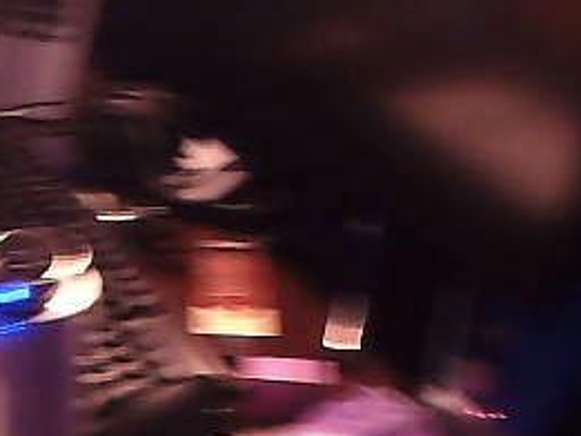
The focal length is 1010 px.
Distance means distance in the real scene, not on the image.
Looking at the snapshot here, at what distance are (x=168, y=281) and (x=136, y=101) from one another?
18.3 cm

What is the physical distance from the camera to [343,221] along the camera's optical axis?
92.1cm

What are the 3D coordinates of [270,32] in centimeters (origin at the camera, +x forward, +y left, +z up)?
(86.8, 1.7, 15.8)

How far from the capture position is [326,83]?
2.676 feet

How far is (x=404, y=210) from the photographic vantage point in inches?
30.13

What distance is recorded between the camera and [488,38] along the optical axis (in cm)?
64.1

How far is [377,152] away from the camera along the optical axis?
2.551 ft

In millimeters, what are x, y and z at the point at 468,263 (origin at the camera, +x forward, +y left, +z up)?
(711, -121, -31)

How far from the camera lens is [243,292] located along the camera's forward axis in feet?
2.762

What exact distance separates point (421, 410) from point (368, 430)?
13.7cm

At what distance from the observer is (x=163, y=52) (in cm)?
105.8

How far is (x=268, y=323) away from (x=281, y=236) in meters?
0.130

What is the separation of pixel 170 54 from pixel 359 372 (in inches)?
16.51

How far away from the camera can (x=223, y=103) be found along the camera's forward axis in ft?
3.197

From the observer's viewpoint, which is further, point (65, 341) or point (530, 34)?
point (530, 34)

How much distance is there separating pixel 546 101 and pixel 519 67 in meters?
0.028

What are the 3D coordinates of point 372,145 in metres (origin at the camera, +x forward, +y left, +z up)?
(0.781, -0.062, 0.055)

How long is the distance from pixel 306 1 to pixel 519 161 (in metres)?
0.255

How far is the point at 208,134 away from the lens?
0.981m
